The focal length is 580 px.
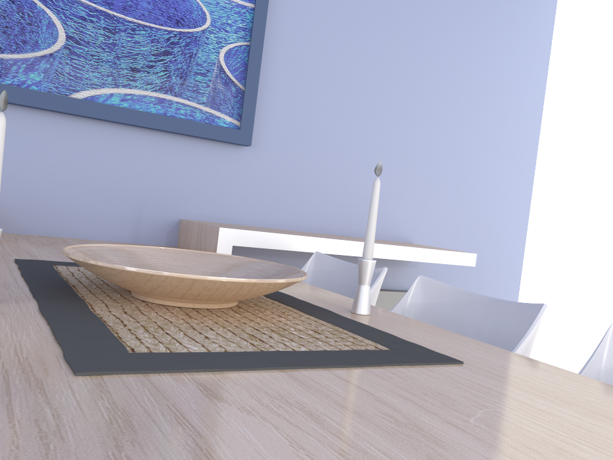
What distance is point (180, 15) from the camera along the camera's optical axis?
2356mm

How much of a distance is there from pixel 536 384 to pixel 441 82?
2539 millimetres

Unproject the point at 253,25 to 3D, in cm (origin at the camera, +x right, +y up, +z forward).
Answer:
(-23, 88, 252)

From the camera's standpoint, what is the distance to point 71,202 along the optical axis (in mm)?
2279

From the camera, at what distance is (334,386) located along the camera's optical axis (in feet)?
2.39

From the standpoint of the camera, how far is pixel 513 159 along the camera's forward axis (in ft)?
11.4

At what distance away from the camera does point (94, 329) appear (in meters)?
0.85

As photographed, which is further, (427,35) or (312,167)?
(427,35)

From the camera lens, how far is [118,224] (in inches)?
93.5

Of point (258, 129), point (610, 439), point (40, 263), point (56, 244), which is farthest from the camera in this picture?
point (258, 129)

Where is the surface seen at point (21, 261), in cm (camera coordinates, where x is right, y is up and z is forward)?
(-71, -8, 144)

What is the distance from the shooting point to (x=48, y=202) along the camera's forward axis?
2237 mm

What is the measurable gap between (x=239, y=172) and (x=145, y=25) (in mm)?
721

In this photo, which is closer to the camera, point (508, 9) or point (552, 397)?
point (552, 397)

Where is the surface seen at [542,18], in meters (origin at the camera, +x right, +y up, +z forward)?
(1.42, 1.27, 3.50)

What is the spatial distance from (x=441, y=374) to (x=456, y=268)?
8.39ft

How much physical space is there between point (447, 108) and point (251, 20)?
1.24 meters

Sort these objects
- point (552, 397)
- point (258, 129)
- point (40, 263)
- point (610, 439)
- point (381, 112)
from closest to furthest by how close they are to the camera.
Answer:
point (610, 439) < point (552, 397) < point (40, 263) < point (258, 129) < point (381, 112)

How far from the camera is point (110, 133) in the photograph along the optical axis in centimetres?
233

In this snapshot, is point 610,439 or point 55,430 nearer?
point 55,430

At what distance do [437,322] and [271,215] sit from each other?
1253 mm

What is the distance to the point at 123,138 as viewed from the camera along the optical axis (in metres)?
2.36

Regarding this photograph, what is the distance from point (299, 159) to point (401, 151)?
0.61 m
